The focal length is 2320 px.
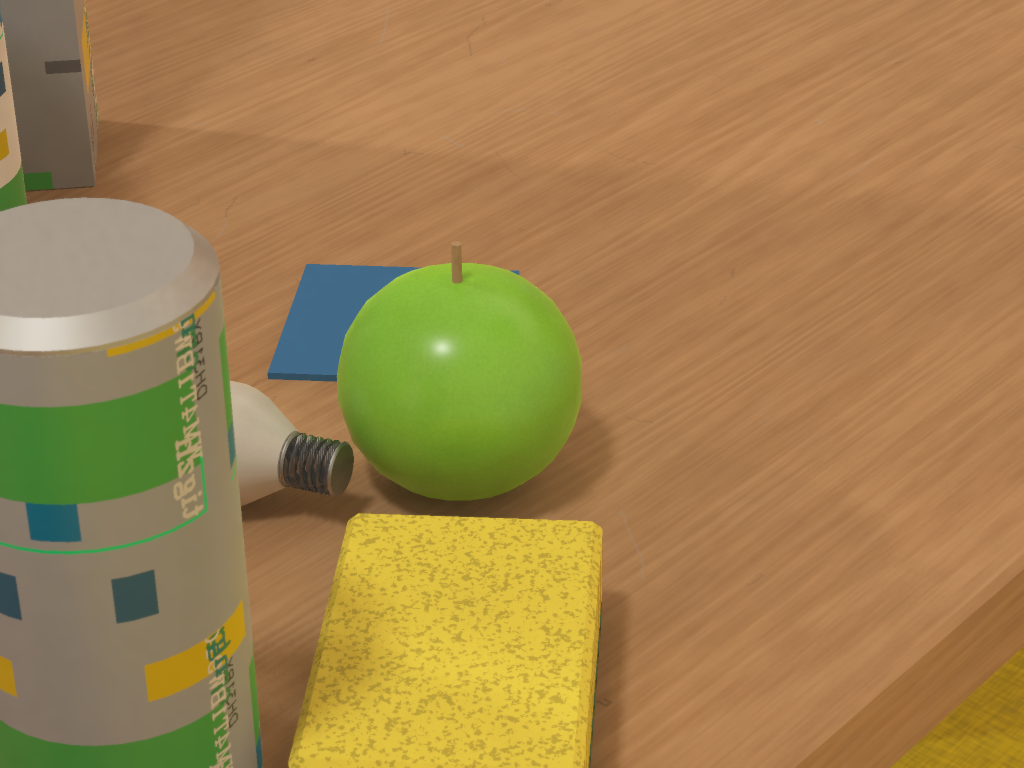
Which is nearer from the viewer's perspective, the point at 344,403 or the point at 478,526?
the point at 478,526

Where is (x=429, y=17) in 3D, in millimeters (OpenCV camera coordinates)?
(-30, -134, 850)

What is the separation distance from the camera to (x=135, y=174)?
2.426 ft

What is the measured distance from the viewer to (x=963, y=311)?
65.6 centimetres

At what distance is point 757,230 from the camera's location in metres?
0.700

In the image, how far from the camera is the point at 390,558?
0.510 m

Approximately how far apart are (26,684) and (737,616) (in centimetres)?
18.0

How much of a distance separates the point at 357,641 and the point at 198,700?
6.0cm

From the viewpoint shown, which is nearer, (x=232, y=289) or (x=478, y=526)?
(x=478, y=526)

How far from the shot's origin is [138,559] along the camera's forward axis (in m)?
0.408

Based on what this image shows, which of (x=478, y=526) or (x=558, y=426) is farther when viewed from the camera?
(x=558, y=426)

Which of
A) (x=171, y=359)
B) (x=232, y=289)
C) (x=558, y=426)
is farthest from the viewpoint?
(x=232, y=289)

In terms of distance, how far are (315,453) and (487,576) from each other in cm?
7.2

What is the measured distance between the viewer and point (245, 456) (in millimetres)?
557

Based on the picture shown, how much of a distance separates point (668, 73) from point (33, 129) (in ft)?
0.727

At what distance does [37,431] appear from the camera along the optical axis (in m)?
0.391

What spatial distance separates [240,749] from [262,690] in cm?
6.6

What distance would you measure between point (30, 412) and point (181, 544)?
40mm

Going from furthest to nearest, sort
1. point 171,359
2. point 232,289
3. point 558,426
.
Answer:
1. point 232,289
2. point 558,426
3. point 171,359

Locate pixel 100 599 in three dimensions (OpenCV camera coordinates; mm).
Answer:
(-73, 38, 410)

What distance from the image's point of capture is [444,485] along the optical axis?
0.556 metres

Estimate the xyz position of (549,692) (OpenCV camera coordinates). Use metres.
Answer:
(0.008, 0.062, 0.469)

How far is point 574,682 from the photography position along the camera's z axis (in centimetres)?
47.1
